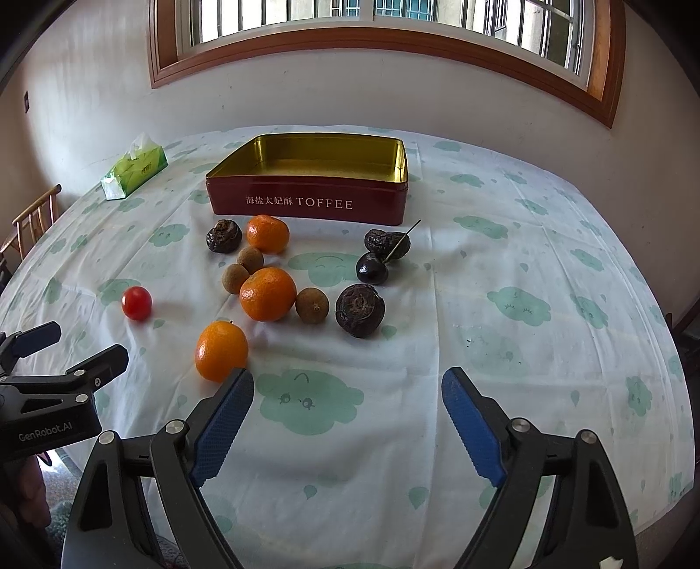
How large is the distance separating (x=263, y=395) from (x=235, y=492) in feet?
0.222

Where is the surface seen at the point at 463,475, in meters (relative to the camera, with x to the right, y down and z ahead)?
(0.069, 0.108, 0.126)

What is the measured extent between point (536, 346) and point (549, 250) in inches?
6.67

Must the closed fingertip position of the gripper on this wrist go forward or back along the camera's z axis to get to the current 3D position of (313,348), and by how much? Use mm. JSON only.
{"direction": "forward", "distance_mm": 55}

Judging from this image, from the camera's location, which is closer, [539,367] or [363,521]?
[363,521]

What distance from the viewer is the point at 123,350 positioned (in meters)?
0.126

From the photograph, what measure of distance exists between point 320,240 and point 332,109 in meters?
0.591

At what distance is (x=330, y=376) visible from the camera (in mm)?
171

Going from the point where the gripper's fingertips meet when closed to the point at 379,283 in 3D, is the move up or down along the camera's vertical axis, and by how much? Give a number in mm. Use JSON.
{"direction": "up", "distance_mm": 48}

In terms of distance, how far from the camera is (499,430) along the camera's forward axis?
0.217 ft

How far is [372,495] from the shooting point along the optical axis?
121 millimetres

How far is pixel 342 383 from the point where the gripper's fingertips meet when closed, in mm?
44

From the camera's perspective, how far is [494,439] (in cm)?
6.3

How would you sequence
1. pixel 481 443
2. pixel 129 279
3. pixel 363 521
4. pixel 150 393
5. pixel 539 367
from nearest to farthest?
1. pixel 481 443
2. pixel 363 521
3. pixel 150 393
4. pixel 539 367
5. pixel 129 279

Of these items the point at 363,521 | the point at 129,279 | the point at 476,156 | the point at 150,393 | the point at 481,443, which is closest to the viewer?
the point at 481,443

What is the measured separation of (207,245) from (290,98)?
637mm

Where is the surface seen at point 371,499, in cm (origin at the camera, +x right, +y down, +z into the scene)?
(1.2, 11.3, 12.0)

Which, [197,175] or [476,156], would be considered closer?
[197,175]

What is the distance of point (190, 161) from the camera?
445 mm

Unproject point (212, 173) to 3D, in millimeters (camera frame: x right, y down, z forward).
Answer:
(-170, -154, 279)

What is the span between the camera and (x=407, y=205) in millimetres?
313

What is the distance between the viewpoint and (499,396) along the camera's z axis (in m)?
0.160

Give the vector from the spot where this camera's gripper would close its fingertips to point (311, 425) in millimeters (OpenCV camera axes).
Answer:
(-24, 41, 20)

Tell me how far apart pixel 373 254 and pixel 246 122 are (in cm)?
77.2

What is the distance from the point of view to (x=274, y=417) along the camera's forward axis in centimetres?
15.1

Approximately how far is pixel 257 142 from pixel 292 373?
376 mm

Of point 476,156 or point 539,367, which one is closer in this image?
point 539,367
